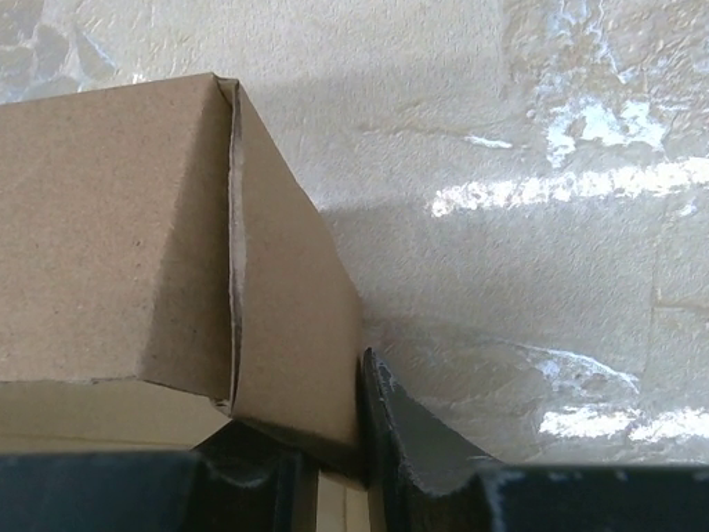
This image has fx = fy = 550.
1. Camera-to-spot at (161, 299) range?
I'd estimate 7.0 cm.
2. At what distance from the camera does the spot at (136, 36) appear?
It's about 18.4 cm away.
3. What depth does the camera see the spot at (78, 408) at?
The camera is 18.5 cm from the spot at (78, 408).
4. Find the distance between the spot at (473, 253) and the camera.
15.6 cm.
5. From where the camera sits, does the spot at (429, 311) lie nearer than the spot at (184, 134)?
no
6. what is distance of the spot at (391, 263) to the camera
16.2 cm or so.
